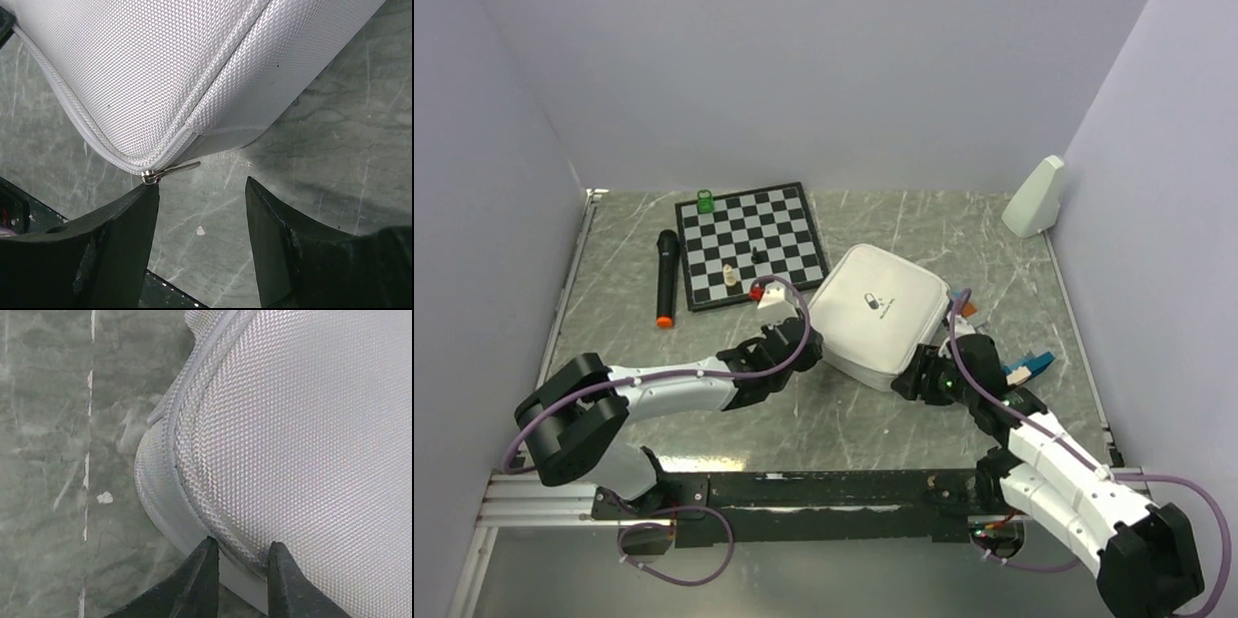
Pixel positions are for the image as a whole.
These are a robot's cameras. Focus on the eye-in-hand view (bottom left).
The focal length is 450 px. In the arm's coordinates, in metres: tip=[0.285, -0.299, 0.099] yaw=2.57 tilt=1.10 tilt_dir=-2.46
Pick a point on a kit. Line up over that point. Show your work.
Kit: pixel (389, 427)
Where the gripper would land: (244, 551)
Error right in the picture ≈ 0.058 m
Error up in the picture ≈ 0.049 m
Picture right, in the arm's axes = (cos(yaw), sin(yaw)) = (cos(2.57), sin(2.57)) = (-0.841, 0.541)
Picture up, in the arm's axes = (-sin(yaw), cos(yaw)) = (-0.541, -0.841)
Move = error right * picture right + error up * picture up = 0.058 * (-0.841, 0.541) + 0.049 * (-0.541, -0.841) = (-0.075, -0.010) m
Goal = tip + move = (0.285, -0.299) + (-0.075, -0.010) = (0.210, -0.309) m
Distance to move = sqrt((-0.075)^2 + (-0.010)^2) = 0.076 m
Lined up before the move (within 0.02 m)? 0.076 >= 0.02, so no
